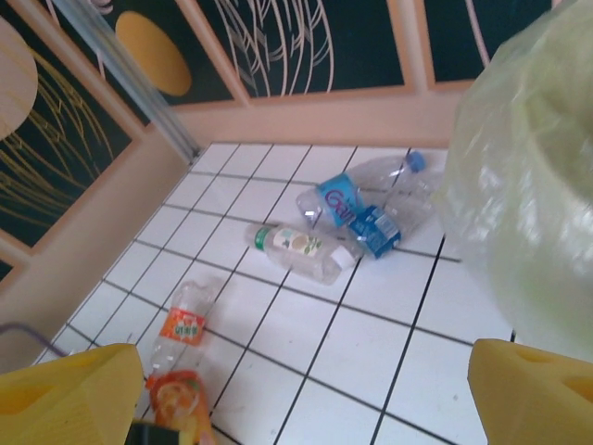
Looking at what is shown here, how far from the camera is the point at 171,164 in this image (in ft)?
3.018

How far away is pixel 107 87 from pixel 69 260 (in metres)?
0.370

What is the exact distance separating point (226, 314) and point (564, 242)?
1.589 feet

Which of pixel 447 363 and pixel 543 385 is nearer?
pixel 543 385

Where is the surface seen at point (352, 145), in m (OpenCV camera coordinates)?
(0.104, -0.151, 0.678)

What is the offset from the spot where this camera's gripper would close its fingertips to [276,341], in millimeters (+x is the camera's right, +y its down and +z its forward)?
(-28, 120, 396)

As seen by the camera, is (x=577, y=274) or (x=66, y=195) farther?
(x=66, y=195)

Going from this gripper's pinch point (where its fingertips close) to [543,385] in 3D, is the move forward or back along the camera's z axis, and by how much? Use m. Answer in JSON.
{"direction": "back", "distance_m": 0.027}

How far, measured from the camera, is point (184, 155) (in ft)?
3.083

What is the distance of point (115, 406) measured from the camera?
0.082 metres

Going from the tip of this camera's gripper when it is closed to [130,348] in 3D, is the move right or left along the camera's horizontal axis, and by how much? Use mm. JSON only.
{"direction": "left", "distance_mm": 42}

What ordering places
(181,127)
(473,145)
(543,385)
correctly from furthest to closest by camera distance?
(181,127) → (473,145) → (543,385)

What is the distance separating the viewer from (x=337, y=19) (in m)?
0.500

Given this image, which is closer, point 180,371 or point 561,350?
point 561,350

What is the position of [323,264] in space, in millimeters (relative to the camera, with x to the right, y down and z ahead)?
(36, 50, 483)

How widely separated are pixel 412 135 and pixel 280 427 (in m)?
0.473

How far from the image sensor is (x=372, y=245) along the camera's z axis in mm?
464

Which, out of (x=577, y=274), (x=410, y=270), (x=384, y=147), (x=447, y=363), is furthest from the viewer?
(x=384, y=147)

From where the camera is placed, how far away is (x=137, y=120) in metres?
0.835

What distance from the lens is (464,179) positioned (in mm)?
179

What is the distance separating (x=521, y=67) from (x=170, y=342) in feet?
1.700

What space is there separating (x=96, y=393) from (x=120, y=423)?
0.049 feet

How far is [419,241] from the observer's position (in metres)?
0.495

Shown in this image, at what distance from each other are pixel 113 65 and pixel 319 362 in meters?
0.727

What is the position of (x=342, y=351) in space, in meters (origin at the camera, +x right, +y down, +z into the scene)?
(0.056, 0.152, 0.444)

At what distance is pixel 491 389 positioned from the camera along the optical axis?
3.26 inches

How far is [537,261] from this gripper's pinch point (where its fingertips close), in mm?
102
